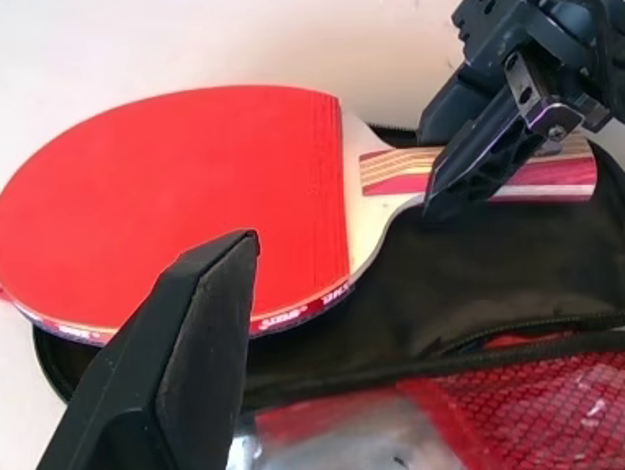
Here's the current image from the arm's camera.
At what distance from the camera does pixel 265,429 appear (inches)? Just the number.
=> 9.6
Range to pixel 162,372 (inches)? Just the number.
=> 3.5
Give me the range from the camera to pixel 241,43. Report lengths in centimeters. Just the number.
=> 41.7
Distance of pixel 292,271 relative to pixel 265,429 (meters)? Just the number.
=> 0.061
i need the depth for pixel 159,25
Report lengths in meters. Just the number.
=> 0.442
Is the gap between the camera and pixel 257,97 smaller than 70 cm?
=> yes
